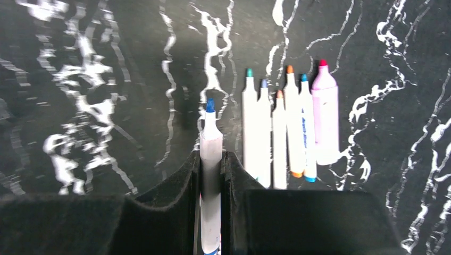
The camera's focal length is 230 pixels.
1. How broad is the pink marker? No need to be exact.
Maybe 2 cm.
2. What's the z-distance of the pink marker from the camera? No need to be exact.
21 cm.
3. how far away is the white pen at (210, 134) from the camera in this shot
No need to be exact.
Somewhere near 13 cm.
